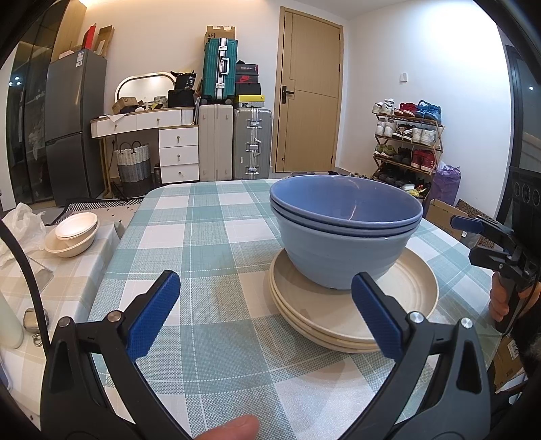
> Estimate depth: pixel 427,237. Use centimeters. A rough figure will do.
The depth of pixel 427,237 is 45 cm.
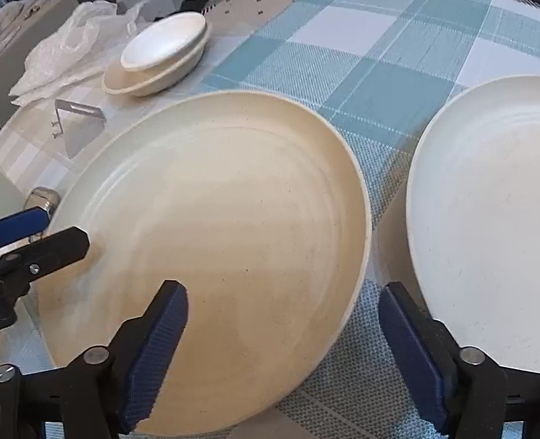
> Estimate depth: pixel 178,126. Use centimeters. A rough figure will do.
The depth of pixel 178,126 is 23 cm.
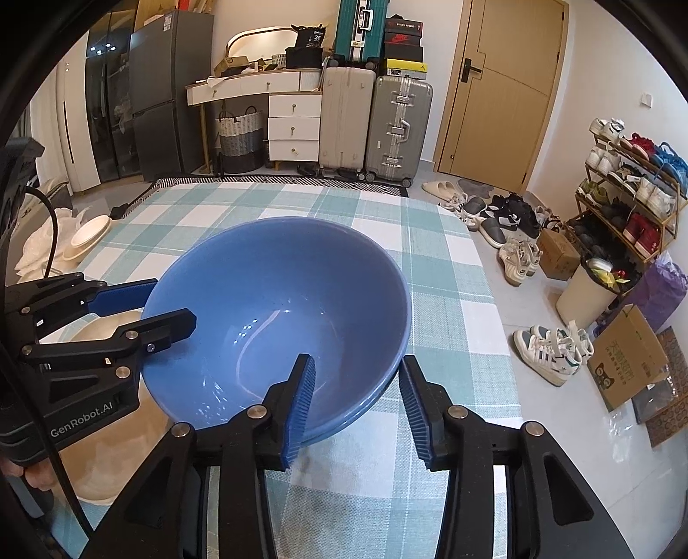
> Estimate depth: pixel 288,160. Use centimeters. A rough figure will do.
The depth of pixel 288,160 is 192 cm.
